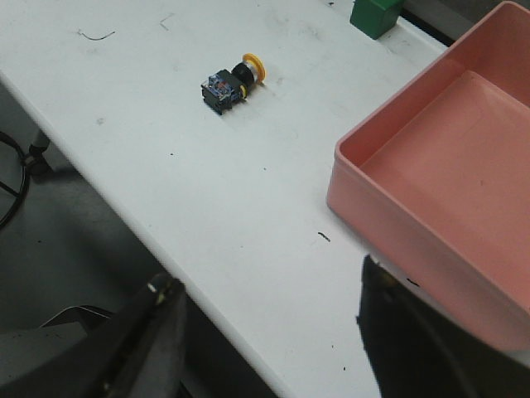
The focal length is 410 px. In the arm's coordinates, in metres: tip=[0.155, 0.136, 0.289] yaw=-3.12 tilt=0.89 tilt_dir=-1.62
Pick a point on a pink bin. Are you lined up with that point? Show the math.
Pink bin: pixel (429, 182)
Going straight down, the gripper lands at: (247, 390)
Error right in the image ≈ 0.204 m
Error up in the image ≈ 0.209 m
Image right, in the arm's axes = (cos(yaw), sin(yaw)) = (cos(-3.12), sin(-3.12)) = (-1.000, -0.022)
Image up, in the arm's axes = (-sin(yaw), cos(yaw)) = (0.022, -1.000)
Move = error right * image right + error up * image up = 0.204 * (-1.000, -0.022) + 0.209 * (0.022, -1.000) = (-0.199, -0.213) m
New position = tip + move = (0.155, 0.136) + (-0.199, -0.213) = (-0.044, -0.077) m
Length of the move = sqrt((-0.199)^2 + (-0.213)^2) = 0.291 m
Lined up (within 0.02 m)? 0.291 >= 0.02, so no
